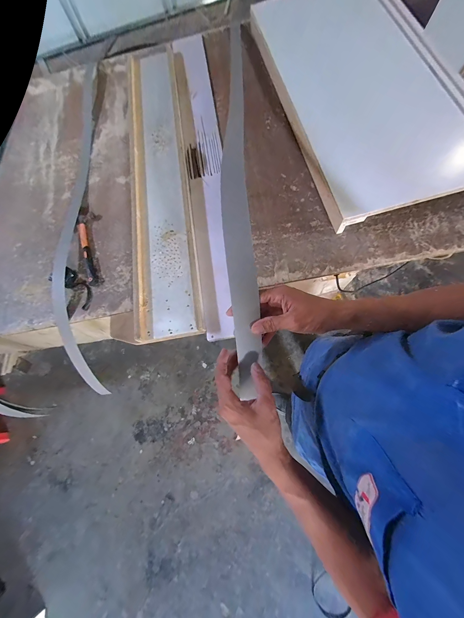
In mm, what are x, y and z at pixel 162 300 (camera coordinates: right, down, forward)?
(-198, -25, 676)

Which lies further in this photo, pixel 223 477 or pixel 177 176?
pixel 223 477

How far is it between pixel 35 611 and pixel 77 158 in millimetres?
2016

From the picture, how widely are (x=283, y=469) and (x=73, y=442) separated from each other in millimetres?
1468

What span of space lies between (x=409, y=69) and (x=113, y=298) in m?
1.334

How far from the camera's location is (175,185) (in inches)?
30.28

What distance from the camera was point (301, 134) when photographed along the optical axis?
29.65 inches

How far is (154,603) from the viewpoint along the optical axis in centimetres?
107.9

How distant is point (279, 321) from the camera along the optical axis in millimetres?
340

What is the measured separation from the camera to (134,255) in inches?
28.48

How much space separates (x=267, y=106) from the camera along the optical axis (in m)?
0.857

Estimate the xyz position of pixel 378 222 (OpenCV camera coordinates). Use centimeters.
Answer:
(41.5, -24.5, 66.9)

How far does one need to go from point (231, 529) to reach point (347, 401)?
4.208ft

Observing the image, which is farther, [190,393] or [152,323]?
[190,393]

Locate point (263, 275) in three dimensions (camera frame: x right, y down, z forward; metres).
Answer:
(0.090, -0.096, 0.671)

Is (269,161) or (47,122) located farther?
(47,122)

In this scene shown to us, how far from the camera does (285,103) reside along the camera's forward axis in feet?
2.679

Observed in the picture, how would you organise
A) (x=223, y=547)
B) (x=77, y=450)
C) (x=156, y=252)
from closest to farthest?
(x=156, y=252) → (x=223, y=547) → (x=77, y=450)

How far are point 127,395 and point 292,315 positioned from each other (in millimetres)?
1340

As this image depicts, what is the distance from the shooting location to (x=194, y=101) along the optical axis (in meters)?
0.896

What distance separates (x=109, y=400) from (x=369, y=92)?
2.000 meters

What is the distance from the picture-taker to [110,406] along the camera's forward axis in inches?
53.01

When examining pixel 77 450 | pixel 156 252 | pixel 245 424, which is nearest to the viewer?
pixel 245 424
